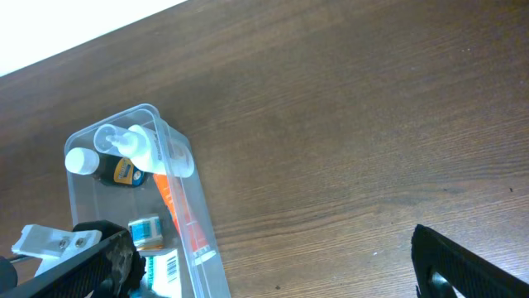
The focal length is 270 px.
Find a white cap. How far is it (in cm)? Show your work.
Position in the image: (81, 161)
Edges: (81, 147), (81, 174)
Size in the image = 174 - 147 = 27 px
Physical size ≈ 3.1 cm
Distance from the camera = focal length × physical size / size in the image = 270 × 3.1 / 27 = 31.0 cm
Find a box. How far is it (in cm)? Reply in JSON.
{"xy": [116, 204], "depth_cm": 41.3}
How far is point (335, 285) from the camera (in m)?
0.326
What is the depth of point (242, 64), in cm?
42.0
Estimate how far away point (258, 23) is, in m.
0.430
